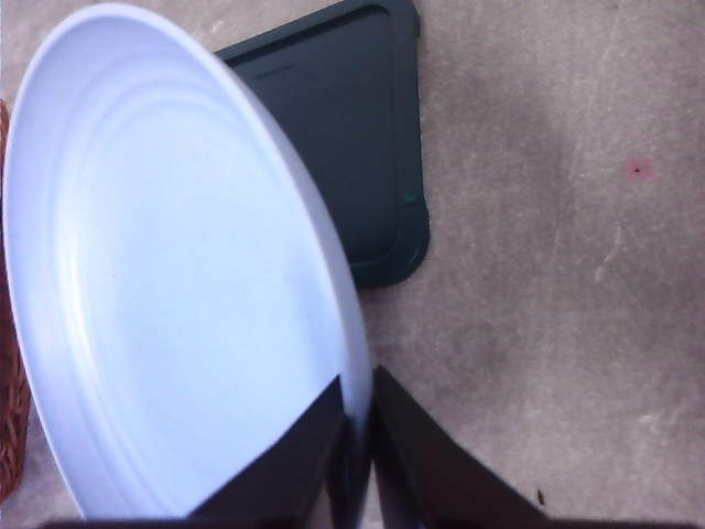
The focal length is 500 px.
<question>From the camera's point of view, which is nearer: pixel <31, 248> or the light-blue plate seen at <177, 287>?</question>
<answer>light-blue plate seen at <177, 287></answer>
<question>How far away from the viewer does pixel <582, 387> sit in m? Just the number.</question>
<answer>0.188</answer>
<question>I need to know which of pixel <466, 277> and pixel <246, 377> is farther from the camera.</question>
<answer>pixel <466, 277></answer>
<question>Is pixel <332, 396> in front of pixel <64, 492>, as seen from the camera? True or false?</question>
<answer>True.</answer>
<question>I need the actual distance from the light-blue plate seen at <177, 287> to pixel <332, 396>, not the on-screen one. Measure in m. Just the number.</question>
<answer>0.096</answer>
<question>What's the depth to pixel <373, 311> in m? Just the number.</question>
<answer>0.234</answer>
